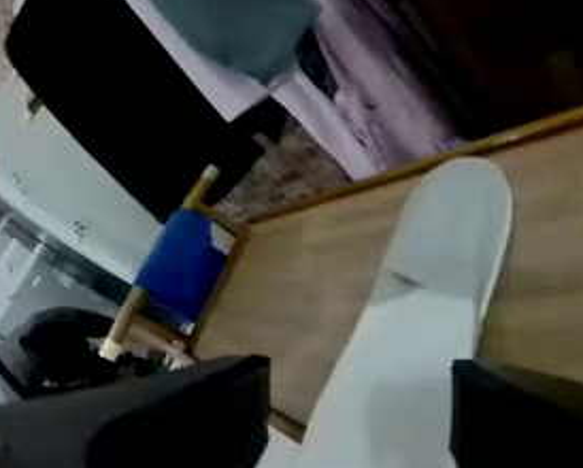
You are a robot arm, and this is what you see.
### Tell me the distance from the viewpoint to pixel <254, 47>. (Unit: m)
Depth: 0.306 metres.

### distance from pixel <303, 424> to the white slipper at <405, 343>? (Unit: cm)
About 13.2 centimetres apart.

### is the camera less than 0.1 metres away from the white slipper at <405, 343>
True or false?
false

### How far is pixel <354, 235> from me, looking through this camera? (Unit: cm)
Close to 35.3 centimetres.

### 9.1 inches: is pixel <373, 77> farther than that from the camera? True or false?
true

